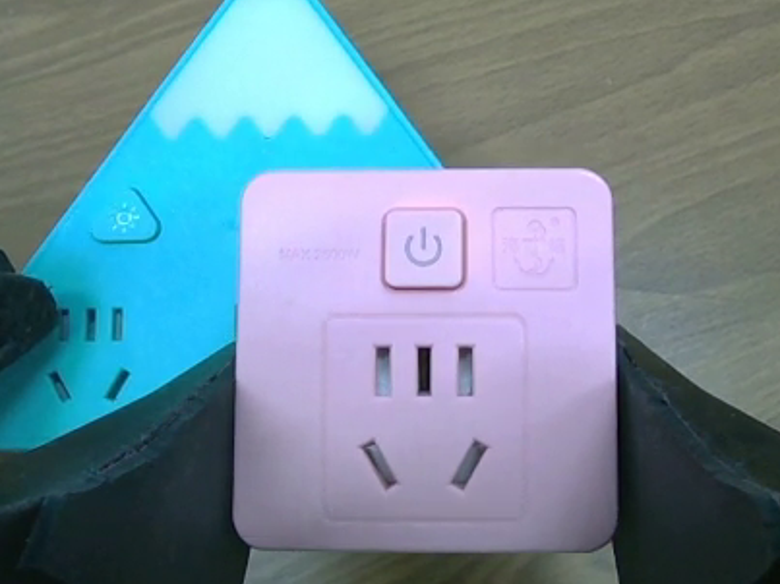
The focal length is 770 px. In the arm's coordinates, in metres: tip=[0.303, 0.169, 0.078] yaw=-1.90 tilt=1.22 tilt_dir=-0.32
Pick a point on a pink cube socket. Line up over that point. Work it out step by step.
Pink cube socket: at (428, 310)
Where the gripper would land: (433, 347)
Error right in the image: about 0.002 m
Error up in the image: about -0.002 m
Image right, in the arm's axes = (cos(yaw), sin(yaw)) = (cos(-1.90), sin(-1.90)) = (-0.323, -0.946)
Image up, in the arm's axes = (-sin(yaw), cos(yaw)) = (0.946, -0.323)
Move = error right * image right + error up * image up = 0.002 * (-0.323, -0.946) + (-0.002) * (0.946, -0.323) = (-0.003, -0.001) m
New position = tip + move = (0.303, 0.169) + (-0.003, -0.001) = (0.300, 0.168) m
Distance to move = sqrt((-0.003)^2 + (-0.001)^2) = 0.003 m
Already lined up (within 0.02 m)? 0.003 < 0.02, so yes
